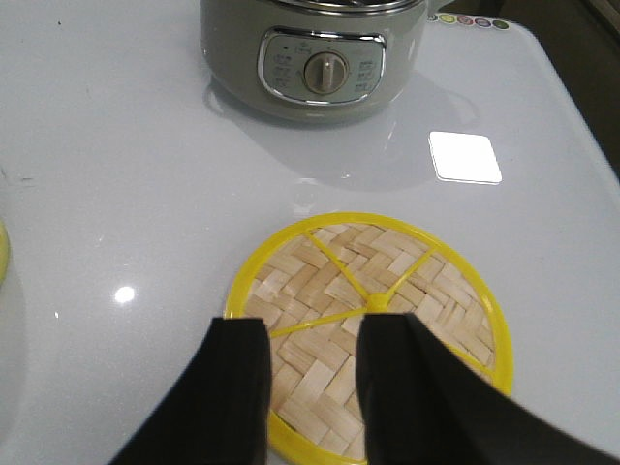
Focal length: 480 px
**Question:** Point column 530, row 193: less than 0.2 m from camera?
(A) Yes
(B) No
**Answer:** B

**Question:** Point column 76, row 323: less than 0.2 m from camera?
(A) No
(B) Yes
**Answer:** A

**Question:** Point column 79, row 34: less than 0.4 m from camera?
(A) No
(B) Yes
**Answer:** A

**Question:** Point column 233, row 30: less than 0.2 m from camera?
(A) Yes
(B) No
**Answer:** B

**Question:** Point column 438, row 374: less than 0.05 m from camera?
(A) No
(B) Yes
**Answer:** A

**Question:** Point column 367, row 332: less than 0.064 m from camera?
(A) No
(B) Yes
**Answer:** A

